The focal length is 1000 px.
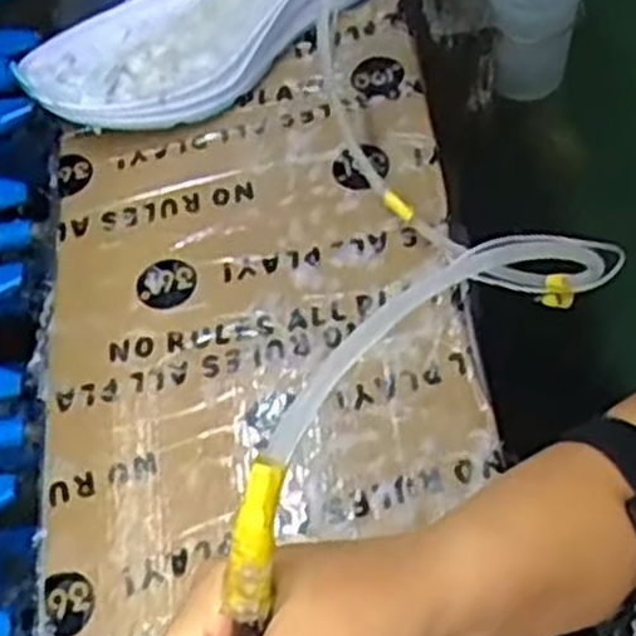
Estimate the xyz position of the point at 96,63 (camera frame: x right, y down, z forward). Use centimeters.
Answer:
(-13.9, -16.1, 63.7)

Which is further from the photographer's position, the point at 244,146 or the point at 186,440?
the point at 244,146

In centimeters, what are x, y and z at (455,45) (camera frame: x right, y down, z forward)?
(10.8, -21.3, 77.2)

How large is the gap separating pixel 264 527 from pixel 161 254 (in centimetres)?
33.3

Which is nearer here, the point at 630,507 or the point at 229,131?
the point at 630,507

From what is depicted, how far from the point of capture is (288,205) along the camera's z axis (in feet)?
1.962

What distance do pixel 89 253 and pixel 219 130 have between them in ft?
0.366

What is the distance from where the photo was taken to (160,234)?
602mm

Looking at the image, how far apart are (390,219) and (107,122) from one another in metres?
0.181

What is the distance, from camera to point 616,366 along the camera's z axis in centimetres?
144.9

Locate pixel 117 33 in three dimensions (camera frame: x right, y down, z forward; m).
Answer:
(-0.131, -0.187, 0.661)

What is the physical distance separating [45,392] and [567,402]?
101.1cm

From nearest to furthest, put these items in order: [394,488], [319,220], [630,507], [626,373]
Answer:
[630,507]
[394,488]
[319,220]
[626,373]

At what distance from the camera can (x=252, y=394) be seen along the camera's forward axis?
0.536 meters

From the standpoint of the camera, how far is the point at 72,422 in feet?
1.785

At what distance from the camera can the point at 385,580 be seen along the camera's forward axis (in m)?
0.315

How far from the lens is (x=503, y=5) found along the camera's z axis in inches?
30.13

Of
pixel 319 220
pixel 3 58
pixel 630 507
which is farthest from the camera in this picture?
pixel 3 58

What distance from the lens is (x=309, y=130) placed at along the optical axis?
62.3cm

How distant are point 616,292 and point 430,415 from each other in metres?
0.924

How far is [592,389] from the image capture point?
1.438 meters

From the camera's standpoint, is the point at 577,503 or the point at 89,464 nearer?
the point at 577,503
